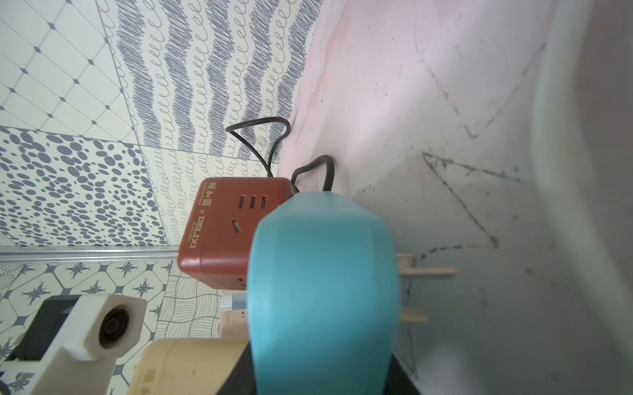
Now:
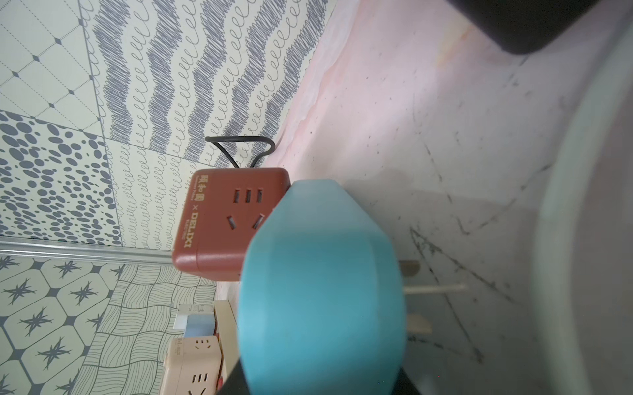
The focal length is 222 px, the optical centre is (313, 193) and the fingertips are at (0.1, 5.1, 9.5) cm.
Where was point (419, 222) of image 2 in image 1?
[430, 144]
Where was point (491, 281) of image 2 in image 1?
[501, 171]
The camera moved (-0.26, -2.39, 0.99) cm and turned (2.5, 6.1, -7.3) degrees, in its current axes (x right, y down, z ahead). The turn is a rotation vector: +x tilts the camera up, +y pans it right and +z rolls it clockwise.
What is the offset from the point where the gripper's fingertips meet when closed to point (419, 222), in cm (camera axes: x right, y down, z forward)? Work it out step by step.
In image 1: (430, 144)
Lens distortion: small, but non-square pixels can throw off triangulation
Depth by eye ≈ 10.4 cm
Right of the camera = (x - centre x) × depth / focal length = (419 - 313) × 10.4 / 222 = 5.0 cm
Down from the camera = (y - centre y) × depth / focal length = (222 - 193) × 10.4 / 222 = 1.4 cm
Offset = (right, down, depth) - fingertips = (5.0, 1.4, 10.4) - (0.1, 5.1, 9.5) = (4.9, -3.7, 0.9) cm
If I closed now, would that point be between the fingertips? no
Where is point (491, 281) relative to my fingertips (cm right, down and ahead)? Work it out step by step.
In image 1: (501, 171)
Lens distortion: small, but non-square pixels can throw off triangulation
Depth by eye ≈ 7.6 cm
Right of the camera ≈ 6.1 cm
Down from the camera ≈ 2.8 cm
Offset = (right, down, depth) - fingertips = (6.1, 2.8, 7.6) - (0.1, 5.1, 9.5) = (6.0, -2.3, -1.9) cm
If I closed now, would that point be between the fingertips? no
